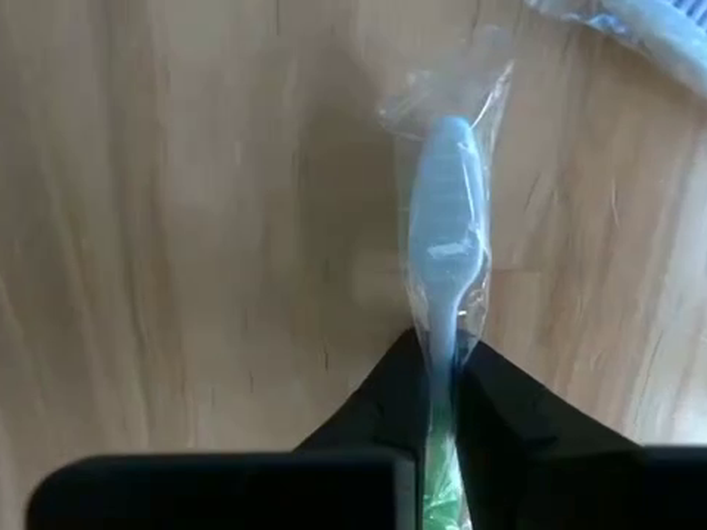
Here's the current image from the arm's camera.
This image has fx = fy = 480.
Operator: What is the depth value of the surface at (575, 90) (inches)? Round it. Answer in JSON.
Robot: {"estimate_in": 3}
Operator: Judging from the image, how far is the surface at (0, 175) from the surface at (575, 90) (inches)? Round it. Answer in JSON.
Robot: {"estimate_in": 4}
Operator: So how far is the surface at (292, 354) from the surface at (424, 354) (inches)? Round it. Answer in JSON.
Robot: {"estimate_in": 1}
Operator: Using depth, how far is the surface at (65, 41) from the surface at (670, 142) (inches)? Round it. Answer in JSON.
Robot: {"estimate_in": 4}
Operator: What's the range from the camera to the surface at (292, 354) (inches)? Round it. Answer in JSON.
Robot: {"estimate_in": 4}
